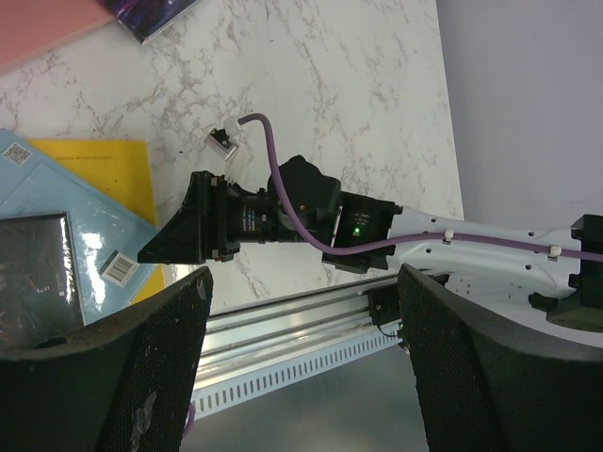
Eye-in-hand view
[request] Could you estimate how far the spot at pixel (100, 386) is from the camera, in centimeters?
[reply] 7.0 centimetres.
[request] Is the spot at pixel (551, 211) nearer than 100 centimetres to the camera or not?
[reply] Yes.
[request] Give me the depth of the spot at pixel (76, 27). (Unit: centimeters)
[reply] 43.5 centimetres.
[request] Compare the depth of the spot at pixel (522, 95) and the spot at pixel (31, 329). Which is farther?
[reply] The spot at pixel (522, 95).
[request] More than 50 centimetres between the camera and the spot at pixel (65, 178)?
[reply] No.
